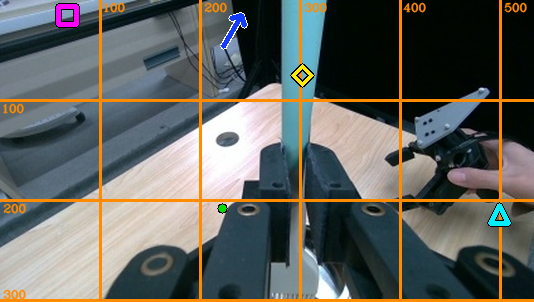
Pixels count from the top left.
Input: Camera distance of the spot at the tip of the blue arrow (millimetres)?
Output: 1407 mm.
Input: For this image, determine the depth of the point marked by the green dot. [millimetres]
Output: 451 mm.
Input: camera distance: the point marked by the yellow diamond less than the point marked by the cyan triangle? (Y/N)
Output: Y.
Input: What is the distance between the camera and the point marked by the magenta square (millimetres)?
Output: 1065 mm.
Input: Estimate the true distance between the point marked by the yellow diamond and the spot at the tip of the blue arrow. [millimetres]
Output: 1494 mm.
